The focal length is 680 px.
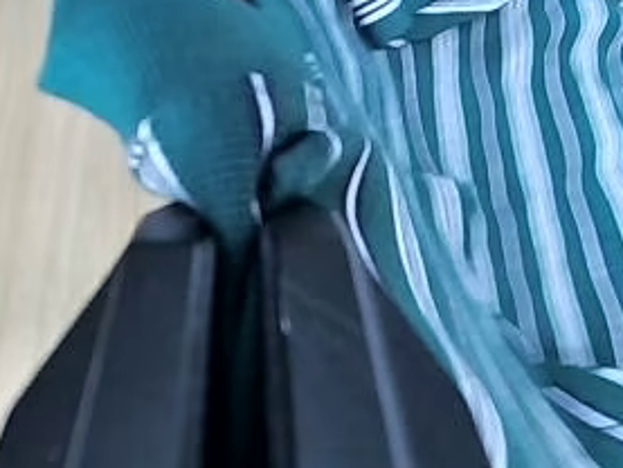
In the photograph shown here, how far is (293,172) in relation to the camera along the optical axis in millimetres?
85

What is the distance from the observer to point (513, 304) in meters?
0.223

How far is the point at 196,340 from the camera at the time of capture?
0.066m

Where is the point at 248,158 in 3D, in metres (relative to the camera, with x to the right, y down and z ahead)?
(-0.007, -0.009, 0.082)

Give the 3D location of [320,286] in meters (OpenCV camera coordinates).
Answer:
(0.001, 0.005, 0.071)

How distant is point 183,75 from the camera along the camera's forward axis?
83 mm

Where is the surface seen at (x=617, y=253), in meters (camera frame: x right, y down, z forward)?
(0.097, 0.005, 0.247)

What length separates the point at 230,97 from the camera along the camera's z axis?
8.3cm

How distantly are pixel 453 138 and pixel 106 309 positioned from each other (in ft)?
0.650

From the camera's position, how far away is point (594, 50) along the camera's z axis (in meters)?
0.297

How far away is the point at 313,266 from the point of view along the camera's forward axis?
2.88 inches

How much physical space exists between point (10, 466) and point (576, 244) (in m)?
0.215

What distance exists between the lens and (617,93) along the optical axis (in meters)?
0.292

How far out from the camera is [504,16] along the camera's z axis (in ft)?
0.953

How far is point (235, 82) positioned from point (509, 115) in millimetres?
197

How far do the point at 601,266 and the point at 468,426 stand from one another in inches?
7.57

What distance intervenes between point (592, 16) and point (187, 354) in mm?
291
